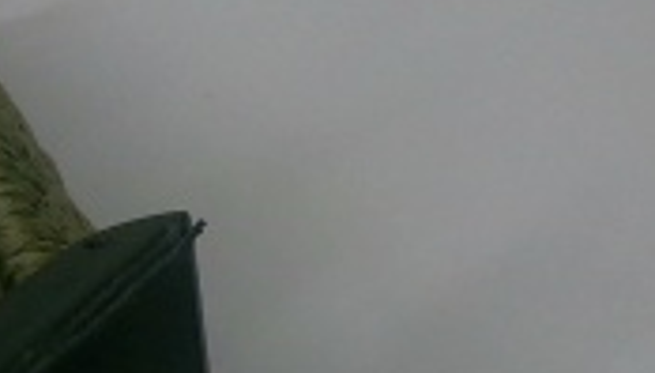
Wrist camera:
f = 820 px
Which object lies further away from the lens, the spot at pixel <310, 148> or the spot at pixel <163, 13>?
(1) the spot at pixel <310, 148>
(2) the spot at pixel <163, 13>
2
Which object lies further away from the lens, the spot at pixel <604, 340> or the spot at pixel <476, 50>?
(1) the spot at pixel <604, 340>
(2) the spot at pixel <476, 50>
2
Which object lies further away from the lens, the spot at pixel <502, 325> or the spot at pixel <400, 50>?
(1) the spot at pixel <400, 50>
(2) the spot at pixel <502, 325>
1
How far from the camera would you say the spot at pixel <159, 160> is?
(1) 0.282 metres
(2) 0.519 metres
1
